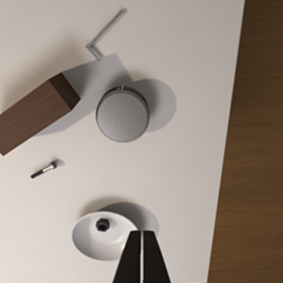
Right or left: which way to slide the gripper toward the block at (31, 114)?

Left

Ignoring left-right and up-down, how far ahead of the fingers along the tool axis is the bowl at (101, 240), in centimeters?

29.5 centimeters

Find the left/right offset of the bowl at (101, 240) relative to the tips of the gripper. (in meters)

0.094 meters to the left

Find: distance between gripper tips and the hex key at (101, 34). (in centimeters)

31.6 centimeters

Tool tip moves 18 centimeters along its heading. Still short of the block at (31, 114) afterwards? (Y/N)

Y

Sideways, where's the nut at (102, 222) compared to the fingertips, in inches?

3.3 inches to the left

